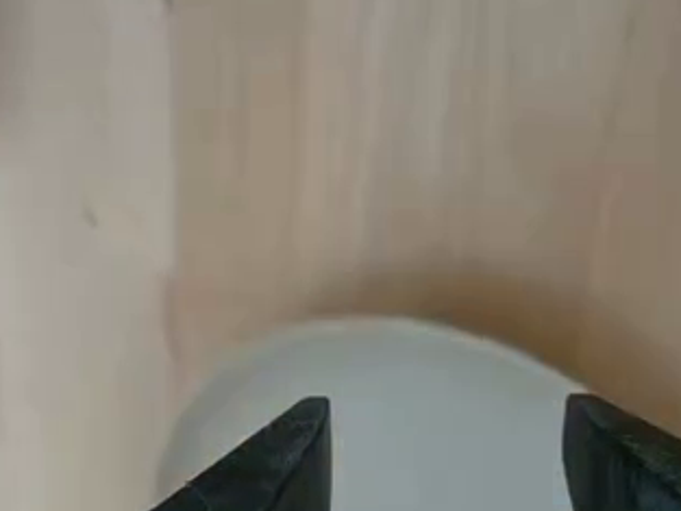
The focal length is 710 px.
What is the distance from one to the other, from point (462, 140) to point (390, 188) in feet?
0.090

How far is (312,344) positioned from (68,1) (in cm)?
14.6

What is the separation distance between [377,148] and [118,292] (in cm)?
12.0

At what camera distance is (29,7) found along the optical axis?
0.264m

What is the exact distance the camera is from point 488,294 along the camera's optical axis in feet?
0.726

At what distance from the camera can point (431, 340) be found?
0.232m

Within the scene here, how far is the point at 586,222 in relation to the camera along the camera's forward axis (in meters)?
0.205

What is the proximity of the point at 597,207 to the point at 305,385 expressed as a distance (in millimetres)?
118

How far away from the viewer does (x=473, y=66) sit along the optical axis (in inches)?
8.22

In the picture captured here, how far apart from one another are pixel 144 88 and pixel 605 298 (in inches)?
6.67

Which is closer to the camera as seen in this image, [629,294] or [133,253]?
[629,294]

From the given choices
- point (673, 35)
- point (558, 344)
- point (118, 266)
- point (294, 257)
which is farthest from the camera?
point (118, 266)

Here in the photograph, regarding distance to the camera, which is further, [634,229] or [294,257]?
[294,257]

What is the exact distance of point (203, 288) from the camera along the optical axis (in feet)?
0.859

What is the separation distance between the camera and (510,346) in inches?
8.74

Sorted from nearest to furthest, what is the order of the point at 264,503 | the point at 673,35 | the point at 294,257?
the point at 264,503
the point at 673,35
the point at 294,257

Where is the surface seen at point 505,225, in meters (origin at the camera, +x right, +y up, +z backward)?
(0.051, 0.009, -0.215)

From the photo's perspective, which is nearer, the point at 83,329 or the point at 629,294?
the point at 629,294

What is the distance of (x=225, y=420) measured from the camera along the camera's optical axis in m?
0.271

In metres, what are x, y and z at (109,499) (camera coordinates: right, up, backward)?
(-0.100, -0.106, -0.304)

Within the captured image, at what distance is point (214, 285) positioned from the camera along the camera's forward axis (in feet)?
0.852

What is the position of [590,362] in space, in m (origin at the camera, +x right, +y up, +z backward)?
(0.078, -0.033, -0.213)

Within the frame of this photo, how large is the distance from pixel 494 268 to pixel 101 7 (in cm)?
16.0
